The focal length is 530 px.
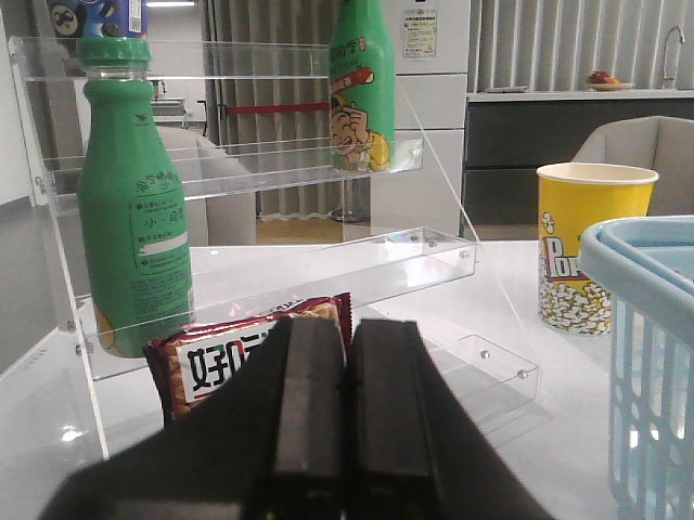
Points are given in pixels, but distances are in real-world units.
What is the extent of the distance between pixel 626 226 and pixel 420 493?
0.325m

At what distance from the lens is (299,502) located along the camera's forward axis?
0.071 meters

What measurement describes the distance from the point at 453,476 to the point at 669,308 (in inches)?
8.18

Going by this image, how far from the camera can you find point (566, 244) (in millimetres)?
579

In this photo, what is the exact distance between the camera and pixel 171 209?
13.71 inches

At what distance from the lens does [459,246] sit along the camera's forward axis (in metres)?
0.515

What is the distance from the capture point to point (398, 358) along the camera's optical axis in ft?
0.320

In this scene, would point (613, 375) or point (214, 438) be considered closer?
point (214, 438)

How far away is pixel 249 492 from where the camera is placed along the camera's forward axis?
61 mm

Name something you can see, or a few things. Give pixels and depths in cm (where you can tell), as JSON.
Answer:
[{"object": "red snack packet", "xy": [216, 352], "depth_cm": 33.3}, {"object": "yellow popcorn cup", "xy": [575, 215], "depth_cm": 56.3}, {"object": "clear acrylic shelf", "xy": [325, 260]}]

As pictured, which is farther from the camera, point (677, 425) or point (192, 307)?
point (192, 307)

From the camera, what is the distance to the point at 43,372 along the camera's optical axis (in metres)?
0.540

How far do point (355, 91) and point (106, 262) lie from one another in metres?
0.269

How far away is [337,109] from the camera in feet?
1.675

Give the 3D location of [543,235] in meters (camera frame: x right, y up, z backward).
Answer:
(0.222, 0.000, -0.605)

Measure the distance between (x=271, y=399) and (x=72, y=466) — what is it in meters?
0.410

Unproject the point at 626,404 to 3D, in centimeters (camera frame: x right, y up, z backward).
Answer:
(16.6, -10.1, -32.0)

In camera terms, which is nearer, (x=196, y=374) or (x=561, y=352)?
(x=196, y=374)
